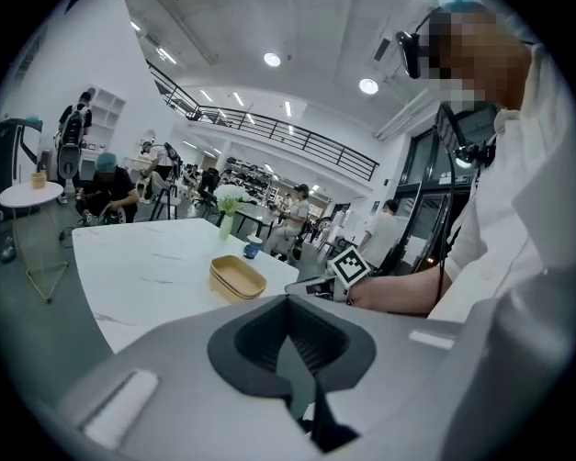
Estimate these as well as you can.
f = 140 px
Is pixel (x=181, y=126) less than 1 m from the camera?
no

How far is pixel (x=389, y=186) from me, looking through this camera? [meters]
3.12 m

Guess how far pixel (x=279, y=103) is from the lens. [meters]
3.87 m

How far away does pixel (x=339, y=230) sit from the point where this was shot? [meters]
4.35 m

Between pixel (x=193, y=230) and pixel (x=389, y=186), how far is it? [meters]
4.19 m

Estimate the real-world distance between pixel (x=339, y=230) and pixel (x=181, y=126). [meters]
6.54 m

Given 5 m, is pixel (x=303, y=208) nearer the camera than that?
yes

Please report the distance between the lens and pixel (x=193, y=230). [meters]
0.63 m

